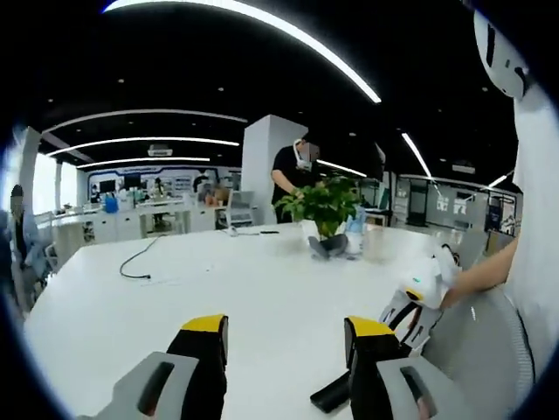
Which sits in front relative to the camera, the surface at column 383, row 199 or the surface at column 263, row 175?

The surface at column 383, row 199.

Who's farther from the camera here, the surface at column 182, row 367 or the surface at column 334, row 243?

The surface at column 334, row 243.

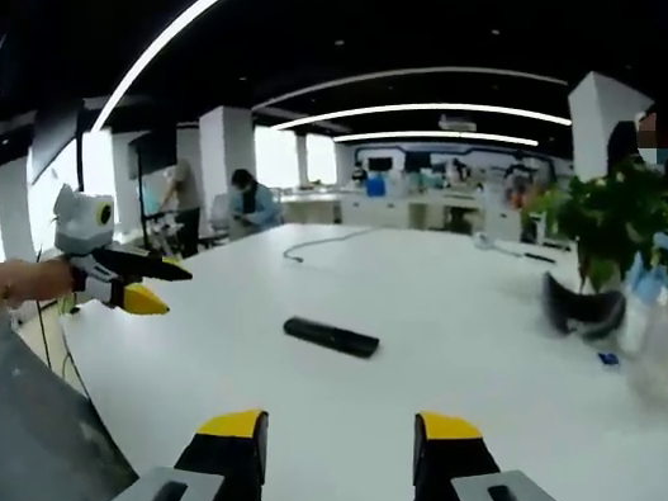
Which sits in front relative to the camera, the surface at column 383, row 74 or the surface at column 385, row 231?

The surface at column 385, row 231.

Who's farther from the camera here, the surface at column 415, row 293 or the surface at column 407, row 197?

The surface at column 407, row 197.

